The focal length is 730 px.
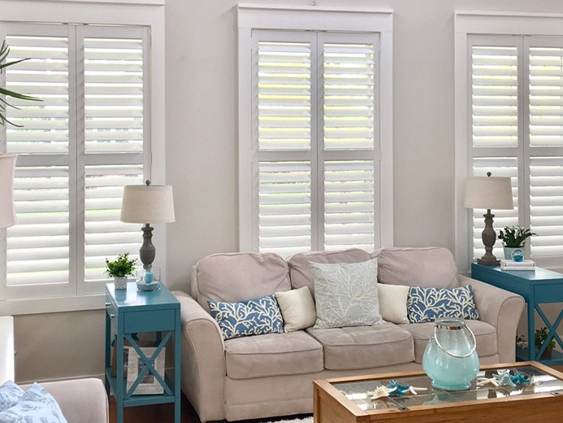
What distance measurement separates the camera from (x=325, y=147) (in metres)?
4.95

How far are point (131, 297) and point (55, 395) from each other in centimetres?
141

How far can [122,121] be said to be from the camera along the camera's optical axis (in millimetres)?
4593

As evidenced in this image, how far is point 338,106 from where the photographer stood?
496 cm

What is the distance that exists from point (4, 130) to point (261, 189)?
163 centimetres

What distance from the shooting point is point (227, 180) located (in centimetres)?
482

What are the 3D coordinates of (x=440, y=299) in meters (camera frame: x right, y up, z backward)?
(1.01, -0.56, -4.64)

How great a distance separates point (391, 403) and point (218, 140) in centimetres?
230

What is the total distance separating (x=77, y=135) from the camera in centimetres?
453

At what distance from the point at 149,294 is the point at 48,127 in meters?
1.22

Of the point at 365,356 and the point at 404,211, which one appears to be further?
the point at 404,211

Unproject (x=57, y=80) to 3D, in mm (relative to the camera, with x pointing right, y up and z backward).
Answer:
(-1371, 802, -4457)

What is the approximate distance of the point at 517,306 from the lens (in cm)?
449

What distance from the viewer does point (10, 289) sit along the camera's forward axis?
174 inches

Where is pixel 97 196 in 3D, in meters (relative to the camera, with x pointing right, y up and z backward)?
(-1.15, 0.09, -4.56)

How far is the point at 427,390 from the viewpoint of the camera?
10.8 ft

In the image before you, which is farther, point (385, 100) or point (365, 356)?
point (385, 100)

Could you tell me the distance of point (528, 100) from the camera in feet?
17.3

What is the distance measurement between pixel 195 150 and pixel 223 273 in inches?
33.1

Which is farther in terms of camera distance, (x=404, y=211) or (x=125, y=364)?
(x=404, y=211)

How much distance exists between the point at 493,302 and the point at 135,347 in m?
2.19
